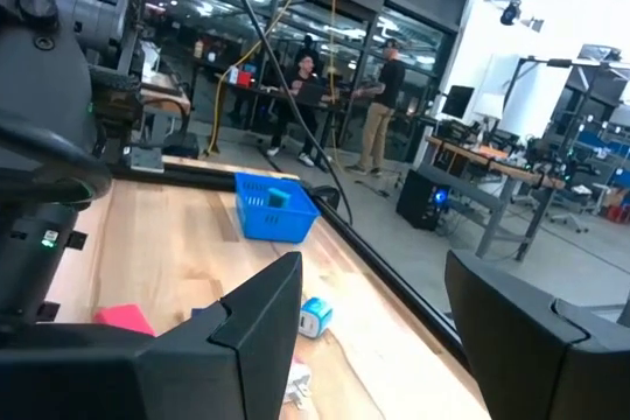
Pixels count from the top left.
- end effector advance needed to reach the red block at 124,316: 14.9 centimeters
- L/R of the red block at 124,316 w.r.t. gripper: left
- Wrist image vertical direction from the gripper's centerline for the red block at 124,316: down
